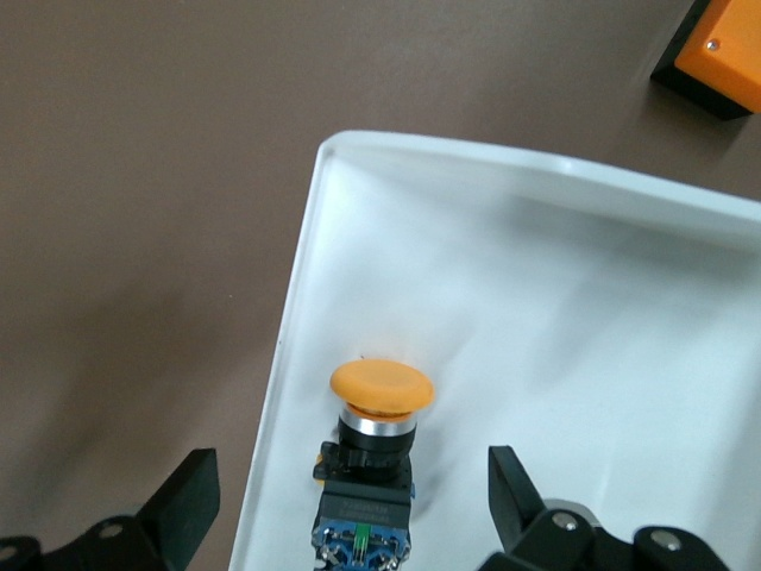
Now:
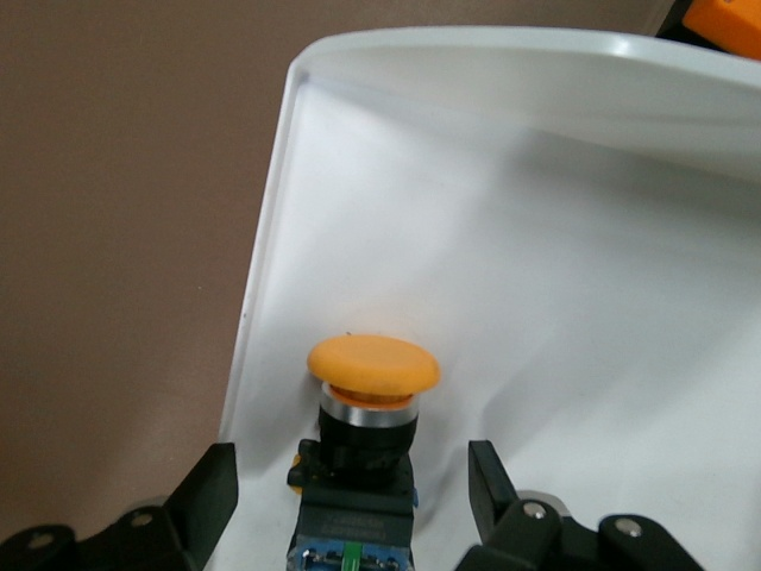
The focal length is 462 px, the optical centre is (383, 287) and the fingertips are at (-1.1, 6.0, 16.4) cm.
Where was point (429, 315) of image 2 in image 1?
[431, 341]
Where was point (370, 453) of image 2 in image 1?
[377, 455]
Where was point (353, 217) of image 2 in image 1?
[371, 262]
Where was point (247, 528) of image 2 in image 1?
[277, 511]
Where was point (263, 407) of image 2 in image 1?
[294, 414]
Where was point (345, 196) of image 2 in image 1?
[365, 247]
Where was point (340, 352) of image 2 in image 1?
[356, 376]
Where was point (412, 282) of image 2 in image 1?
[417, 314]
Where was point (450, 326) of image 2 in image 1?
[447, 350]
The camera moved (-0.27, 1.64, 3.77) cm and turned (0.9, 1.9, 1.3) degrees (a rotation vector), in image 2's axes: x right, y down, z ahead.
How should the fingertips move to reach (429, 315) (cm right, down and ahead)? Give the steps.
Match in image 1: (431, 341)
Lens distortion: small
With the camera's turn undone = (431, 341) rotated by (-0.9, -1.9, -1.3) degrees = (417, 347)
Shift in y = 347 - 315 = 32 px
Pixels from centre = 347 - 287 = 60 px
Depth = (focal length * move down - pixels from centre * move ahead) / shift = (462 * 1.64 - 60 * 3.77) / 32 = (757.68 - 226.2) / 32 = 531.48 / 32 = 16.6 cm
Right of the camera = (x - centre x) * depth / focal length = (429 - 383) * 16.6 / 462 = 1.7 cm
Down from the camera = (y - centre y) * depth / focal length = (315 - 287) * 16.6 / 462 = 1.0 cm
From the fingertips = (right, down, depth) - fingertips = (1.7, 1.0, 16.6) - (-1.1, 6.0, 16.4) = (2.8, -5.0, 0.2) cm
If I closed now, would that point be between the fingertips? no
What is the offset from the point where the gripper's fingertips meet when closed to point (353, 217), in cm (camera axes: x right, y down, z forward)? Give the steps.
Match in image 1: (371, 262)
Lens distortion: small
With the camera's turn undone = (371, 262) rotated by (-0.9, -1.9, -1.3) degrees = (355, 270)
Shift in y = 270 - 217 = 53 px
Pixels from centre = 270 - 287 = -17 px
Depth = (focal length * move down - pixels from centre * move ahead) / shift = (462 * 1.64 - (-17) * 3.77) / 53 = (757.68 - (-64.09)) / 53 = 821.77 / 53 = 15.5 cm
Right of the camera = (x - centre x) * depth / focal length = (353 - 383) * 15.5 / 462 = -1.0 cm
Down from the camera = (y - centre y) * depth / focal length = (217 - 287) * 15.5 / 462 = -2.3 cm
From the fingertips = (right, down, depth) - fingertips = (-1.0, -2.3, 15.5) - (-1.1, 6.0, 16.4) = (0.1, -8.3, -0.9) cm
If I closed now, would that point be between the fingertips? no
